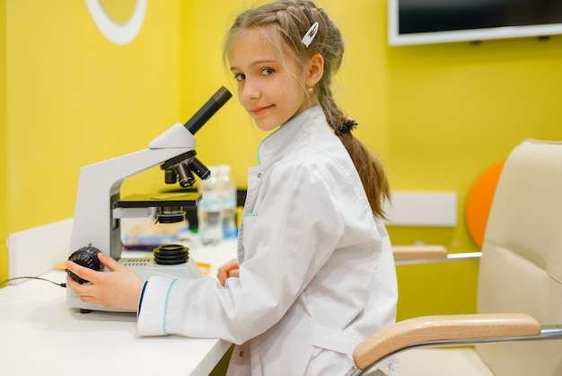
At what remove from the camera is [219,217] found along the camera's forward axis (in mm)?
1615

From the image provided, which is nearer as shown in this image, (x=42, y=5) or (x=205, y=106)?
(x=205, y=106)

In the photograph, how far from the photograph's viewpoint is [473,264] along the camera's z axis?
181 cm

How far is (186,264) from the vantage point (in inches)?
36.7

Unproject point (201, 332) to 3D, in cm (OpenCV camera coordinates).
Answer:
(-13, 24, 76)

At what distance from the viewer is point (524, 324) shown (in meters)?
0.79

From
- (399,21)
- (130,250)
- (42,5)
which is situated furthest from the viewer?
(399,21)

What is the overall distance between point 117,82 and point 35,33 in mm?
394

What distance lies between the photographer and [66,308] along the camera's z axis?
909 mm

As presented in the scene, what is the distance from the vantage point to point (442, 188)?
5.93ft

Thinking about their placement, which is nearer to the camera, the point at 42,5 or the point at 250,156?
the point at 42,5

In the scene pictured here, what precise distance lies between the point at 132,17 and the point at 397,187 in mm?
1165

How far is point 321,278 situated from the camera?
83cm

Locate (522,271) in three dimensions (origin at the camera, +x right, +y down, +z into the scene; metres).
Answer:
(0.54, 0.19, 1.04)

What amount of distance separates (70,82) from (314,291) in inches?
35.4

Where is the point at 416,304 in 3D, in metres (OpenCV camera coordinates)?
(0.54, 0.47, 1.86)

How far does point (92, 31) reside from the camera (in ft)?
4.46

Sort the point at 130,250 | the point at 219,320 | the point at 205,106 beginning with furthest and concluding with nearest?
the point at 130,250, the point at 205,106, the point at 219,320

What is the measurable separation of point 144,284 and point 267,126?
0.39 metres

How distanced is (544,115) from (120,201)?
157 centimetres

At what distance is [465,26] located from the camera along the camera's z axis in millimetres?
1678

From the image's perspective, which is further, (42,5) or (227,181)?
(227,181)

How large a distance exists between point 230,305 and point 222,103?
42 centimetres
